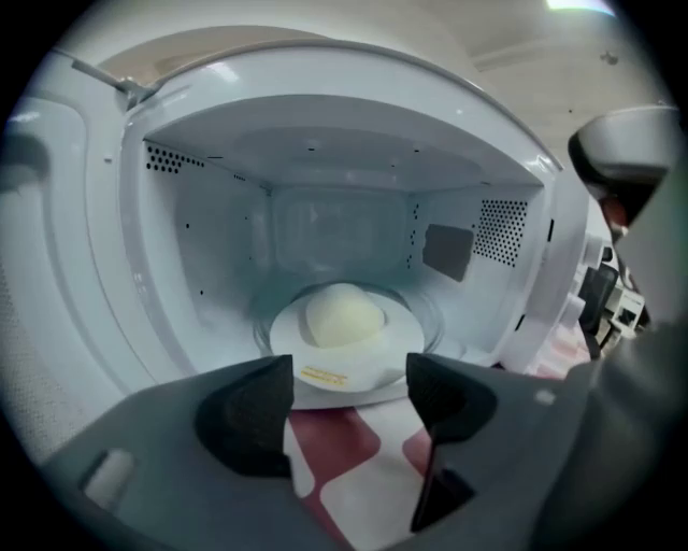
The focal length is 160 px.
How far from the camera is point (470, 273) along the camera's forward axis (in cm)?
18.2

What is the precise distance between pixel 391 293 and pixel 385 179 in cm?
20.1

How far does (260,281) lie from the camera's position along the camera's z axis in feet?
0.861

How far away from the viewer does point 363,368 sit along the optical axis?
0.124 metres

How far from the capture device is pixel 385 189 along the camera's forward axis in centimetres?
30.4

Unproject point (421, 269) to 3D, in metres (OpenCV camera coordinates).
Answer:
(0.146, -0.011, 0.296)

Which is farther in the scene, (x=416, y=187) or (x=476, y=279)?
(x=416, y=187)

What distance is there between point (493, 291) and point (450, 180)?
149mm

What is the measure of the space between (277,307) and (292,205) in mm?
210

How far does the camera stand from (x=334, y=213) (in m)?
0.326

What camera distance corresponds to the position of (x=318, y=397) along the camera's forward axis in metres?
0.108

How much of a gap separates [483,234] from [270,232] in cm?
34.9

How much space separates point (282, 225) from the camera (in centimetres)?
31.4

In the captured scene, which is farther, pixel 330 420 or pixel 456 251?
pixel 456 251

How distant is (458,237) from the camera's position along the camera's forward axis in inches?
7.98

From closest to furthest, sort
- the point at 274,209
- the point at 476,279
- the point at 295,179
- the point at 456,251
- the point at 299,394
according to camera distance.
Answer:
the point at 299,394
the point at 476,279
the point at 456,251
the point at 295,179
the point at 274,209

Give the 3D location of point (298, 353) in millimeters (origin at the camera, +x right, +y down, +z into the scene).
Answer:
(-43, 71, 135)
